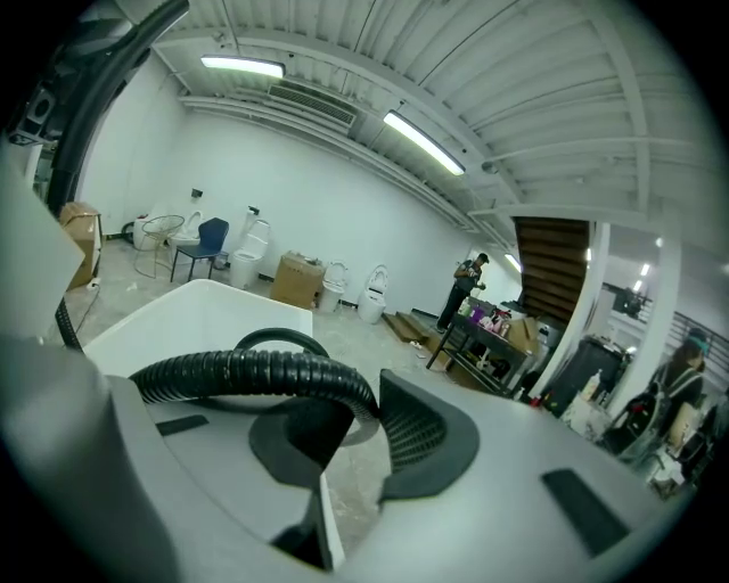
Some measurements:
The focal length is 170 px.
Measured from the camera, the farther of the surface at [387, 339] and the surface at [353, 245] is the surface at [353, 245].
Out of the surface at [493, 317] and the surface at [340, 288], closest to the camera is the surface at [493, 317].
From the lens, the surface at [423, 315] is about 3.81 meters away.
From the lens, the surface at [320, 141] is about 2.21 meters away.
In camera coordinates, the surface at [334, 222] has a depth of 2.75 meters.
